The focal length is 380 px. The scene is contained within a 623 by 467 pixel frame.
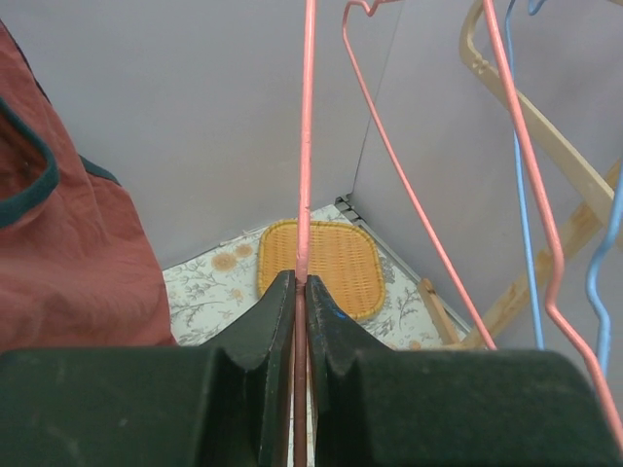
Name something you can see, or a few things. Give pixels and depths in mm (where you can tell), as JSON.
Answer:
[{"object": "pink hanger", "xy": [305, 146]}, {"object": "wicker mat", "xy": [340, 263], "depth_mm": 643}]

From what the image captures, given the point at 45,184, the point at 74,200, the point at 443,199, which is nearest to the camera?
the point at 45,184

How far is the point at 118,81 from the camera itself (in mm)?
413

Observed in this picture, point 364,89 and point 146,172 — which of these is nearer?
point 146,172

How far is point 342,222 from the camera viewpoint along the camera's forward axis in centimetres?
73.2

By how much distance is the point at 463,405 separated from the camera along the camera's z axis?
0.030 meters

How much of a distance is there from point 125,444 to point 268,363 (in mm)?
45

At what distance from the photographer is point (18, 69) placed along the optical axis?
0.943 feet

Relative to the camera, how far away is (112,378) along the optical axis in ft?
0.103

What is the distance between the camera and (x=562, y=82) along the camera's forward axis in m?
0.403

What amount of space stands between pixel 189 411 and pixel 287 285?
0.093 metres

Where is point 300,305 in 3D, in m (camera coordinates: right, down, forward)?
(-0.001, 0.022, 0.124)

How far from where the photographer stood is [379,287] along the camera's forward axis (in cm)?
60.2

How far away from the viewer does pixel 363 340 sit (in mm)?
84

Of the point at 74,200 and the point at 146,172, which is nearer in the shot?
the point at 74,200

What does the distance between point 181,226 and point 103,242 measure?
0.201m

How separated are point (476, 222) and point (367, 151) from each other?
0.249 m

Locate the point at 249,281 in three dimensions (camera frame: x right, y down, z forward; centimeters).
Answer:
(-8.6, 7.1, 60.5)
